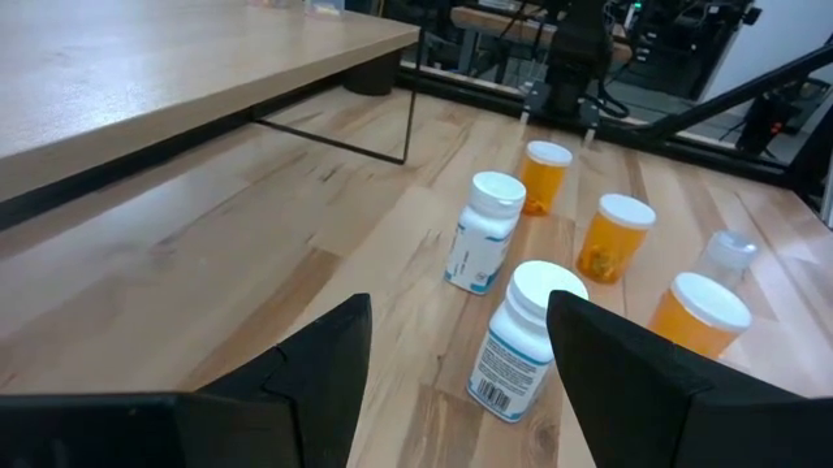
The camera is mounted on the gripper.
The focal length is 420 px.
In a 180-degree rotated copy of this photo, is the gripper to the left of the white cap at pixel (707,299)? Return JSON.
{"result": "no"}
To bring the white cap at pixel (707,299) and the gripper together by moving only the white cap at pixel (707,299), which way should it go in the camera view: left or right? Return JSON.
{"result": "left"}
